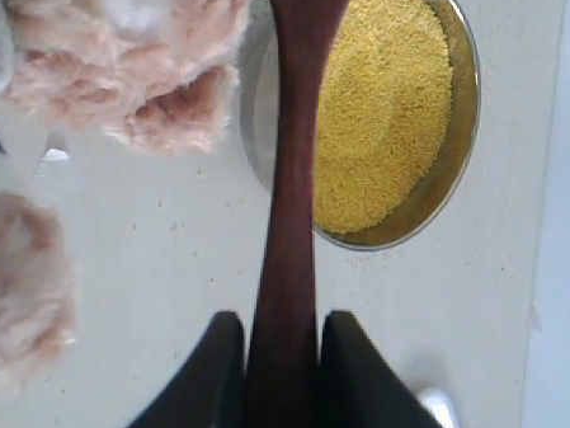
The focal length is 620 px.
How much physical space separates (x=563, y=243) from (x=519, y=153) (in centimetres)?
8.6

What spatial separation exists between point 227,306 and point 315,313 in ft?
0.830

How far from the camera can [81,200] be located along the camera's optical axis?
28.9cm

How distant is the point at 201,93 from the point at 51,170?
0.334ft

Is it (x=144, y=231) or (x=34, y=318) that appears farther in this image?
(x=144, y=231)

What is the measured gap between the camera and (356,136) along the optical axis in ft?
1.071

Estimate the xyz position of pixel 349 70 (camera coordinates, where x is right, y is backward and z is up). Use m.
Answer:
(0.033, -0.317, 0.073)

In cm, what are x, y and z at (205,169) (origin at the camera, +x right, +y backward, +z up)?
(-4.2, -32.5, 2.3)

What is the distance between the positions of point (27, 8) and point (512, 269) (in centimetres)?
45.5

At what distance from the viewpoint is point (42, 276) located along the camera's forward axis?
0.126 m

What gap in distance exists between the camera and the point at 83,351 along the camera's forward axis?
30.4 cm

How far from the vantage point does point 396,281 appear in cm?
43.4

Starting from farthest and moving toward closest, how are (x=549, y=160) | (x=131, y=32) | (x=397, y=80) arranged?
(x=549, y=160) > (x=397, y=80) > (x=131, y=32)

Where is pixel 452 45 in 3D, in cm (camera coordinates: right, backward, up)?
(9.1, -33.8, 9.2)

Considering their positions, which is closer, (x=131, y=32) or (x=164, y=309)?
(x=131, y=32)

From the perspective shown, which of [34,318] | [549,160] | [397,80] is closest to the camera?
[34,318]

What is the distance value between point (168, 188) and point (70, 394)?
108mm

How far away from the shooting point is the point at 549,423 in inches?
21.68

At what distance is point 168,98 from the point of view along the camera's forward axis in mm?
205

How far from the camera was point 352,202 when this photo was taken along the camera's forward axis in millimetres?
332

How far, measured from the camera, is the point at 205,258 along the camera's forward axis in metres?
0.336

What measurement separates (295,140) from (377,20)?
223mm

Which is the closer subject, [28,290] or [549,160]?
[28,290]
